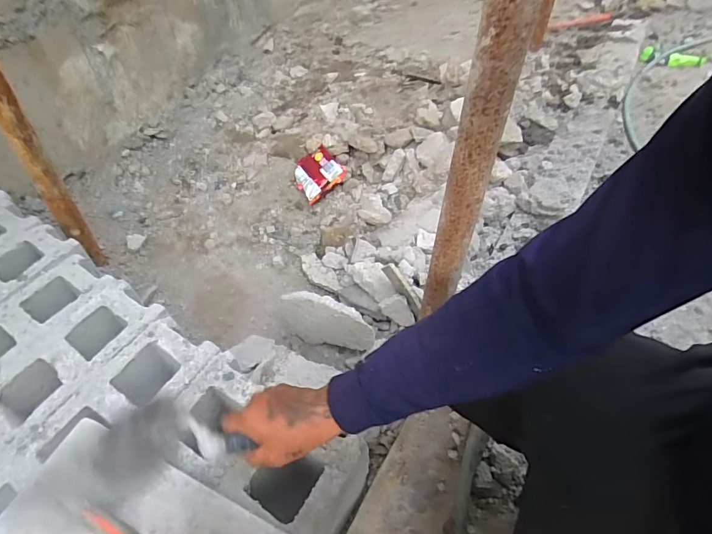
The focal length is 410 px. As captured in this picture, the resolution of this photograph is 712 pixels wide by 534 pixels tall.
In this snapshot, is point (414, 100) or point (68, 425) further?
point (414, 100)

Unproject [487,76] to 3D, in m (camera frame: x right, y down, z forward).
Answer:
(0.126, -0.185, 0.417)

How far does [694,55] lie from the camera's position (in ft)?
5.174

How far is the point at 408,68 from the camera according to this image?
1.518 m

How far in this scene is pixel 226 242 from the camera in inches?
38.23

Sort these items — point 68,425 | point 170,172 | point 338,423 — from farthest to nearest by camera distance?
point 170,172, point 68,425, point 338,423

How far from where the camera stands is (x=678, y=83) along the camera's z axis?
1430 millimetres

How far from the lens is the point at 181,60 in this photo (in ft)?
4.005

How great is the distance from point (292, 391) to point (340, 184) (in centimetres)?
75.1

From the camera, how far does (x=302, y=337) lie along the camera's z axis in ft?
2.588

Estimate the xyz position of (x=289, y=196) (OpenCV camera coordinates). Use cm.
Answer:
(-18.1, -18.6, 108.6)

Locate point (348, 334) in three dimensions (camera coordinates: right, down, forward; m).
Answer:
(-0.018, 0.120, 0.745)

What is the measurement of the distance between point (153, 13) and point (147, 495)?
1.205m

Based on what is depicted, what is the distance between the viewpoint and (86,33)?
0.975 metres

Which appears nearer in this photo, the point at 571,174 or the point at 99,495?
the point at 99,495

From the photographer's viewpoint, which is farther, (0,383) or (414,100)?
(414,100)

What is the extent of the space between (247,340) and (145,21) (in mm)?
943

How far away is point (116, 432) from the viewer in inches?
14.60

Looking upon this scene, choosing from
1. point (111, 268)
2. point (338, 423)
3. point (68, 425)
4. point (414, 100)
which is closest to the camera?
point (338, 423)

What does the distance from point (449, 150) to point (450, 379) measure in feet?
2.479

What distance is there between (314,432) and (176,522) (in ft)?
0.610

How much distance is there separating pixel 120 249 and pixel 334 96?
2.643 feet

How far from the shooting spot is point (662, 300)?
12.30 inches
